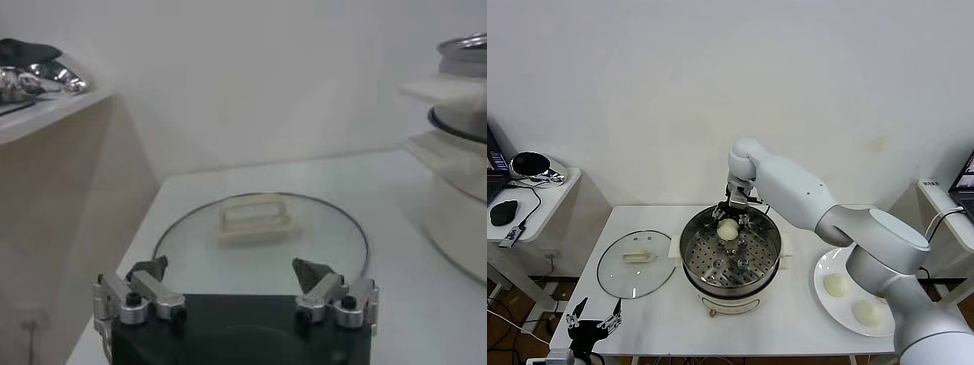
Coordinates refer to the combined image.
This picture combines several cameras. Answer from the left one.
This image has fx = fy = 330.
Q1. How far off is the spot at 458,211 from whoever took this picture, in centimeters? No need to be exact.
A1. 35 centimeters

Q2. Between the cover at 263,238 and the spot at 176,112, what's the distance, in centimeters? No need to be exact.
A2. 35 centimeters

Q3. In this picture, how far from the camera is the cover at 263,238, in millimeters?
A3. 451 millimeters

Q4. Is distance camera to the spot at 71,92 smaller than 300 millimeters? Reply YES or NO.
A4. NO

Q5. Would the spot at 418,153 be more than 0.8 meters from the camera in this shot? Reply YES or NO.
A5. NO

